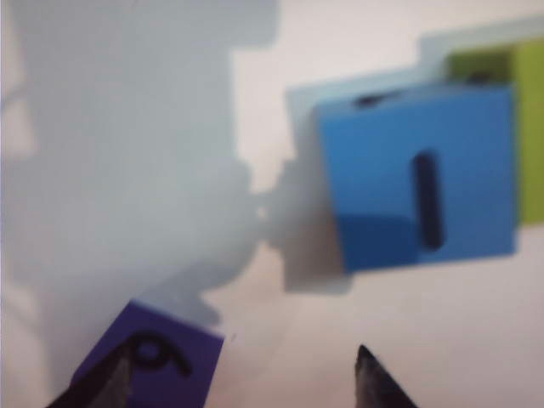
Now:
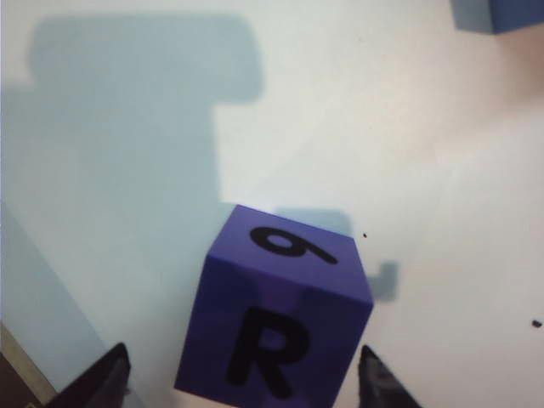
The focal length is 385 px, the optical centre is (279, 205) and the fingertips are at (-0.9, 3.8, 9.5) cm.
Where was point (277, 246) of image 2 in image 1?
[143, 359]
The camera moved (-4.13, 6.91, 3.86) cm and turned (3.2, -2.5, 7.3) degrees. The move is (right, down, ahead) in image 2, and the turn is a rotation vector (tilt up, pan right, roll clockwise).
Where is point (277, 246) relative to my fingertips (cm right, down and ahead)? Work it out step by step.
Match in image 1: (143, 359)
Lens distortion: small
Without the rotation = (143, 359) rotated by (-3.2, 2.5, -7.3) degrees = (181, 398)
Parallax in y = 398 − 246 = 152 px
Pixels from centre = 398 − 205 = 193 px
Depth = (focal length × move down − pixels from centre × move ahead) ÷ parallax = (385 × 6.91 − 193 × 3.86) ÷ 152 = (2660.35 − 744.98) ÷ 152 = 1915.37 ÷ 152 = 12.6 cm
Right of the camera = (x − centre x) × depth ÷ focal length = (277 − 279) × 12.6 ÷ 385 = -0.1 cm
Down from the camera = (y − centre y) × depth ÷ focal length = (246 − 205) × 12.6 ÷ 385 = 1.3 cm
Offset = (right, down, depth) − fingertips = (-0.1, 1.3, 12.6) − (-0.9, 3.8, 9.5) = (0.8, -2.5, 3.1) cm
Between the fingers? no
